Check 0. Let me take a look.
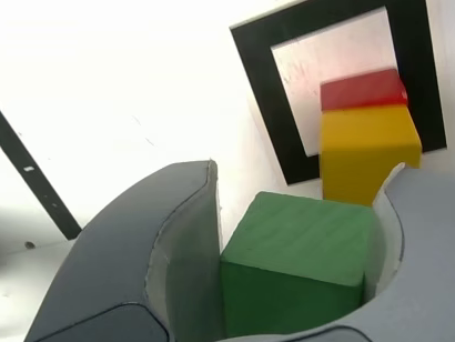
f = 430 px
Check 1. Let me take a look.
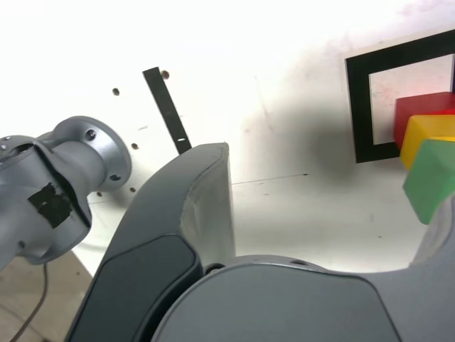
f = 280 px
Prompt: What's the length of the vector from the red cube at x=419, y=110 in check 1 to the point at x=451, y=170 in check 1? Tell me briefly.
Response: 8.6 cm or so.

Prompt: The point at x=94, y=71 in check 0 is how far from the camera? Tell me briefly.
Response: Depth: 27.2 cm.

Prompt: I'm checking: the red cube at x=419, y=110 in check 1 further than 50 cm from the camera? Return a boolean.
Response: False

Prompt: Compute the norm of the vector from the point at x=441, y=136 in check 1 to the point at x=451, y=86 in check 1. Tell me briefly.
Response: Roughly 8.6 cm in a straight line.

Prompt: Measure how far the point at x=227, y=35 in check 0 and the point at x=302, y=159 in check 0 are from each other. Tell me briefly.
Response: 8.9 cm or so.

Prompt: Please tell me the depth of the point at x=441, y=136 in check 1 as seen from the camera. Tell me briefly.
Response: It's 18.2 cm away.

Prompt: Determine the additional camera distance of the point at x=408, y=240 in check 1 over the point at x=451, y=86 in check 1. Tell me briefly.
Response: 9.2 cm.

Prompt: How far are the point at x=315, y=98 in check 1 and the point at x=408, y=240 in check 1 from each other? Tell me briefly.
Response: About 20.8 cm apart.

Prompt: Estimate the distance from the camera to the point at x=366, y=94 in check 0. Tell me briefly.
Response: About 21.9 cm from the camera.

